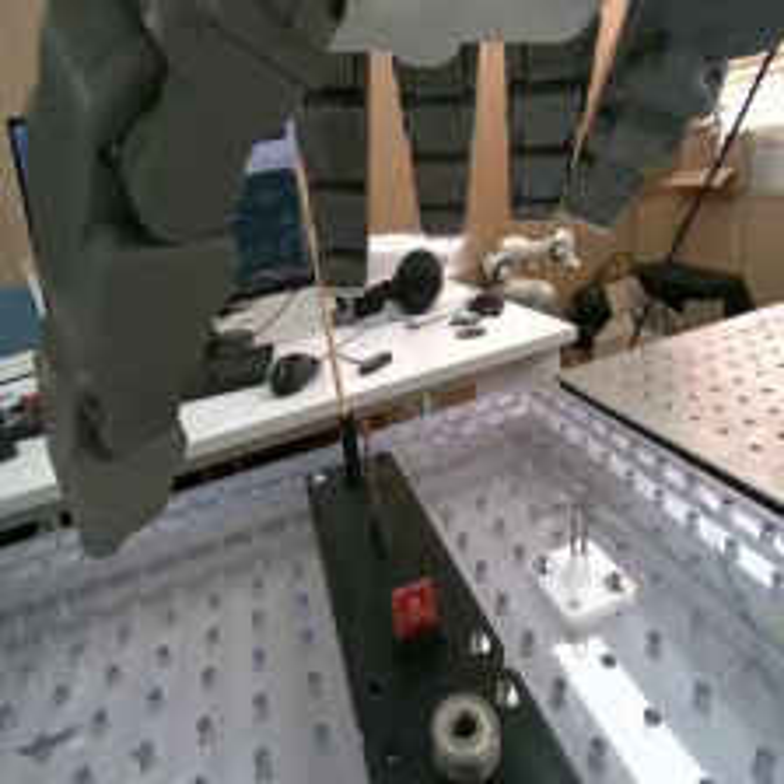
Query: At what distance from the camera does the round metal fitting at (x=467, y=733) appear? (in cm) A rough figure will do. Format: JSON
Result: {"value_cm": 17}
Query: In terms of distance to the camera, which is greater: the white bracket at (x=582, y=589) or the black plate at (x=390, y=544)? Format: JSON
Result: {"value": "black plate"}
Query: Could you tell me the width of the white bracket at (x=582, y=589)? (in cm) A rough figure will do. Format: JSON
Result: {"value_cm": 4}
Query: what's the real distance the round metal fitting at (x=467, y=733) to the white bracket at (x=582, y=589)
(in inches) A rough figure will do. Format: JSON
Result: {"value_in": 4}
